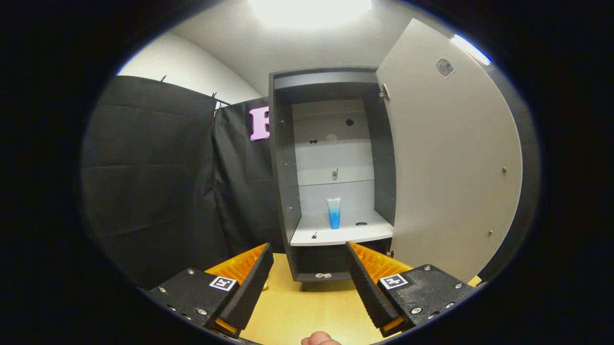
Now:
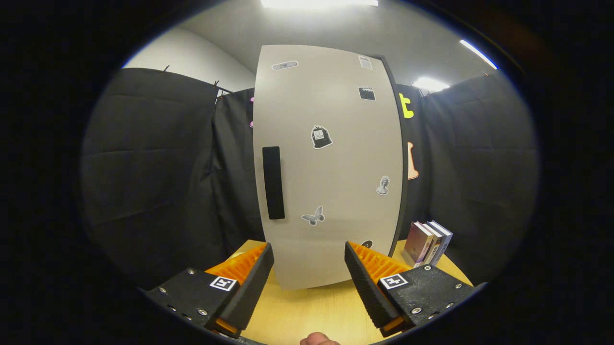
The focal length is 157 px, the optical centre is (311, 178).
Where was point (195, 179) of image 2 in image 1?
[198, 193]
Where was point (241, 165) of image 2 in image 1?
[243, 178]
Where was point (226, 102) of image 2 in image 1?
[225, 114]
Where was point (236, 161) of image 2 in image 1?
[239, 174]
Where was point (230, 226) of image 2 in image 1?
[235, 239]
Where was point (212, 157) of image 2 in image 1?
[214, 171]
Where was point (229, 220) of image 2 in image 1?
[234, 233]
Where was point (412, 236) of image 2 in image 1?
hidden
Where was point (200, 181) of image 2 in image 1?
[203, 195]
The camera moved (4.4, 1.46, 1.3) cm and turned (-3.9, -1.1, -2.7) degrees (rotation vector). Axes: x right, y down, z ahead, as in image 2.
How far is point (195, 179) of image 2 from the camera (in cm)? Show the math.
Match in image 1: (198, 193)
Lens distortion: too large to triangulate
Depth by eye ≈ 85.0 cm
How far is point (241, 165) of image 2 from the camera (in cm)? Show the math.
Match in image 1: (243, 178)
Lens distortion: small
With the camera's turn undone = (243, 178) rotated by (3.9, 1.1, 2.7) degrees = (247, 164)
Shift in x = 247 - 241 = 6 px, too small to triangulate
Depth by eye ≈ 102.0 cm
